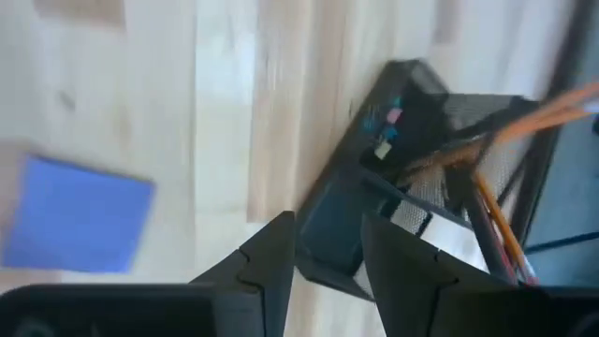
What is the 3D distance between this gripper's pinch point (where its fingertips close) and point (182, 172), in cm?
16.0

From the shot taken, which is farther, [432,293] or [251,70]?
[251,70]

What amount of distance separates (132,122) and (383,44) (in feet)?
0.72

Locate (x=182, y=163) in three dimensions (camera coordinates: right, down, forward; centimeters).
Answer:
(-8.9, -0.6, 23.1)

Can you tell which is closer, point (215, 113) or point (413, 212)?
point (215, 113)

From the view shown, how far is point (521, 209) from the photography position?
0.44 m

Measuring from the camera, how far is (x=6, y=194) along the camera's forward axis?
190 mm

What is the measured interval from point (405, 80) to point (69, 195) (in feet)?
0.92

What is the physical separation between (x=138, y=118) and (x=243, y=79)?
81mm

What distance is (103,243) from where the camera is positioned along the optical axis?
218mm

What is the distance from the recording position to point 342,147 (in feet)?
0.93

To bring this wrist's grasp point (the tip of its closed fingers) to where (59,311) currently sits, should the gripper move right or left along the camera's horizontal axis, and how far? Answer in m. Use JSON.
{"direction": "left", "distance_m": 0.040}

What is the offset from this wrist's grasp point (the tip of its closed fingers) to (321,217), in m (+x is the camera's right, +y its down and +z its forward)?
(0.010, 0.027, 0.187)

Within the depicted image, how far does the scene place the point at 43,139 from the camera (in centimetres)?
19.1

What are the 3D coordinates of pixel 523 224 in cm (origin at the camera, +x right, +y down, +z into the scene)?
(32.7, 7.8, 44.2)

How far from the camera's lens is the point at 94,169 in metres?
0.21

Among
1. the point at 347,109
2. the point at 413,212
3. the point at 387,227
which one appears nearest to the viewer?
the point at 387,227

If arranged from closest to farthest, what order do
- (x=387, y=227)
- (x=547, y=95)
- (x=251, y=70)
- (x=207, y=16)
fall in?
(x=387, y=227) → (x=207, y=16) → (x=251, y=70) → (x=547, y=95)

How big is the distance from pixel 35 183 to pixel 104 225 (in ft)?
0.16

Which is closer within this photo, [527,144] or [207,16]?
[207,16]

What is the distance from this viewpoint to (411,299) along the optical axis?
0.229ft

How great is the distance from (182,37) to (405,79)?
18.8 cm

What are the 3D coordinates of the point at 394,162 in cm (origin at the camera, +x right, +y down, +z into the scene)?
(9.1, -0.8, 29.7)

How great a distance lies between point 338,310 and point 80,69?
0.33 metres

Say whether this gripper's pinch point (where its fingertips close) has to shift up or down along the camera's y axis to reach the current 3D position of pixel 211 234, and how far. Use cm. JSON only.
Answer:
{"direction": "down", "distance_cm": 3.5}

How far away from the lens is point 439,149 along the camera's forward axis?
27.0cm

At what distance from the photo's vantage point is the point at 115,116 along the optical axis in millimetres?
204
